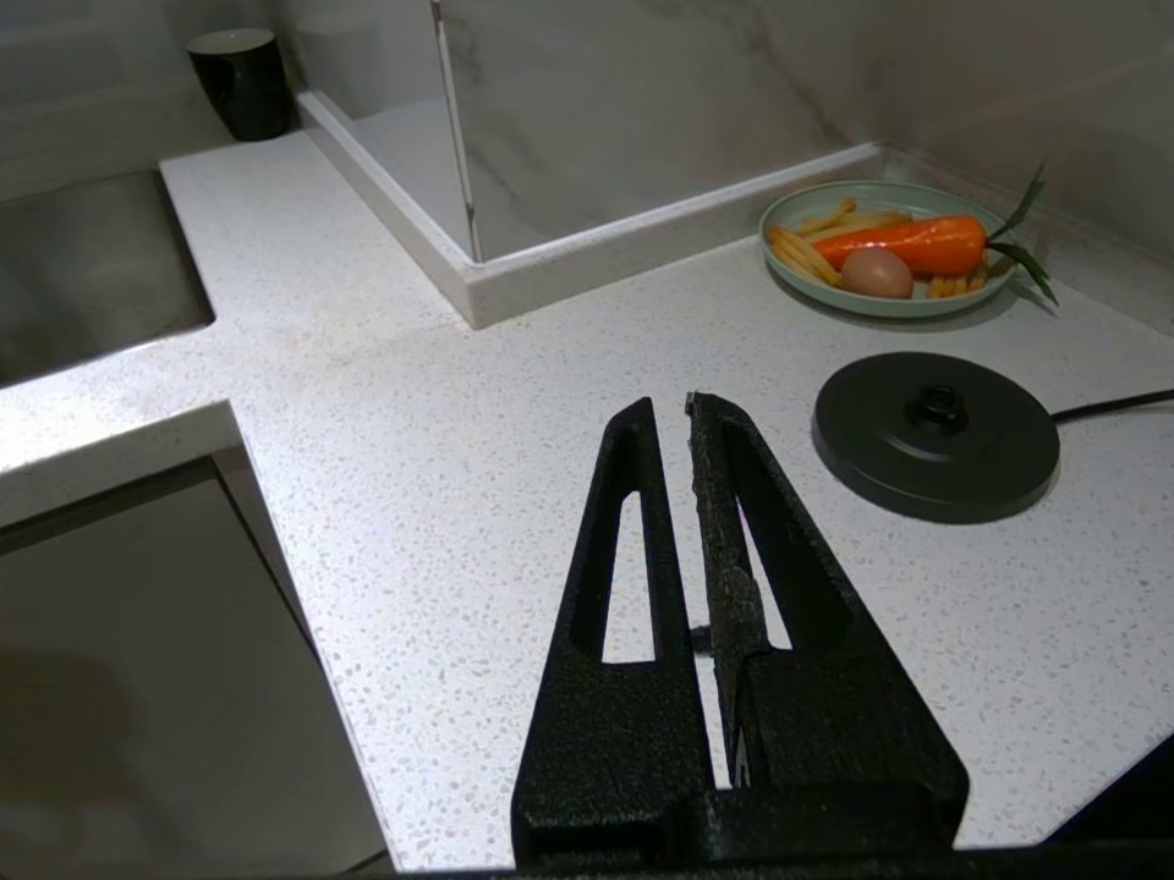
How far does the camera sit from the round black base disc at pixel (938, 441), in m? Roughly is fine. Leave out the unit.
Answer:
0.45
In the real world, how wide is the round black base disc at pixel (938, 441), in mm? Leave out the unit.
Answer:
133
